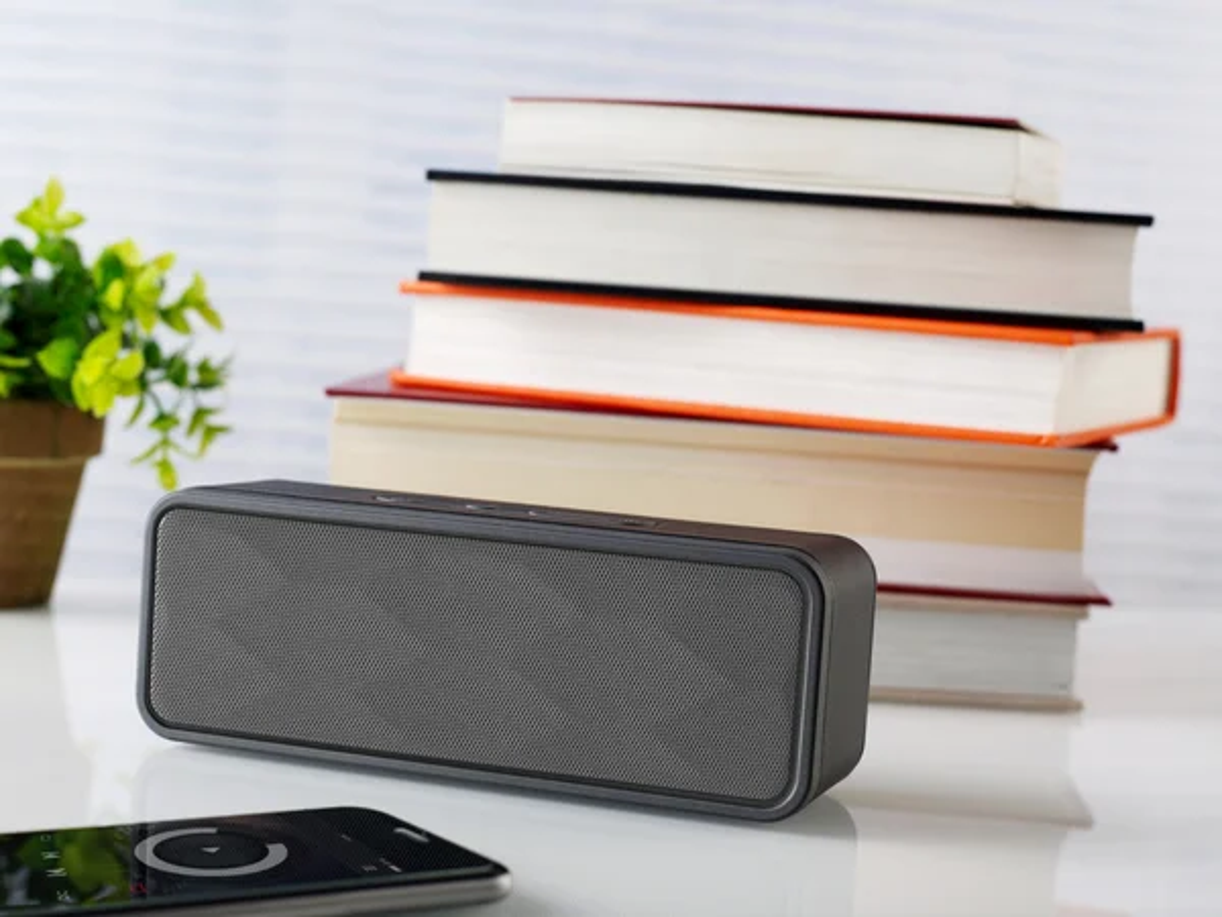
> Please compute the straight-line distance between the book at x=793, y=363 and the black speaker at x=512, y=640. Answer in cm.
approximately 17.5 centimetres
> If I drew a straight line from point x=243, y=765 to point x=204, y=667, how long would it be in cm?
approximately 2.8 centimetres
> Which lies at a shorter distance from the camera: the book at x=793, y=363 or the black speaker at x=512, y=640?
the black speaker
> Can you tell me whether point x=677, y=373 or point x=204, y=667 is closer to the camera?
point x=204, y=667
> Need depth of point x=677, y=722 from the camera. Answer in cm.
approximately 68.6 centimetres
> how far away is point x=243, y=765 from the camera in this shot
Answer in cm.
approximately 72.5 centimetres
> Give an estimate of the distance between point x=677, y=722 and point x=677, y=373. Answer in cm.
approximately 18.5 centimetres
